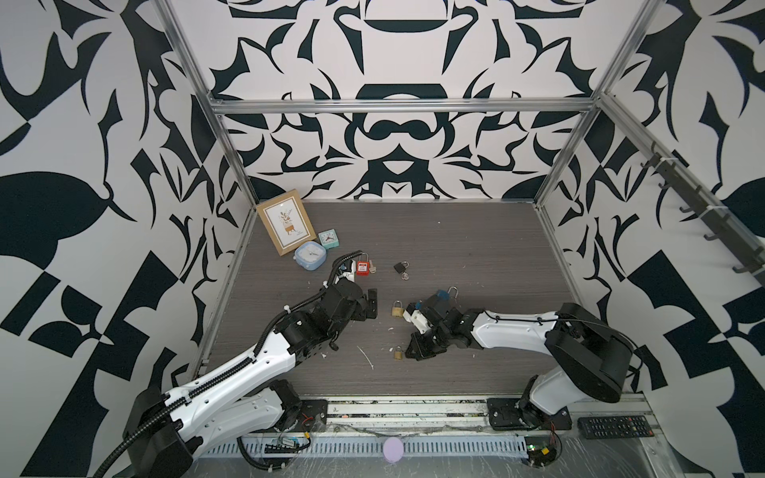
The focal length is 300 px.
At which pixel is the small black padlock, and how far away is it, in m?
(400, 267), 1.034 m
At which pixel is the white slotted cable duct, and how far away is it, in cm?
(438, 447), 72.1 cm
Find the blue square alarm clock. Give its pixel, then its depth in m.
(308, 255), 1.027 m
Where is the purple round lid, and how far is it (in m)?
(393, 449), 0.637 m
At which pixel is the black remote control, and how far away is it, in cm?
(627, 426), 73.4 cm
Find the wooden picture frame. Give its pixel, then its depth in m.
(288, 224), 1.047 m
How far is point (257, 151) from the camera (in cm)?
110.2
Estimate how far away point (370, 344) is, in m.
0.876
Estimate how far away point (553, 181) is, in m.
1.180
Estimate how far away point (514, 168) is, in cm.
117.4
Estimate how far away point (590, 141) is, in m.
1.007
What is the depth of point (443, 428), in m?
0.744
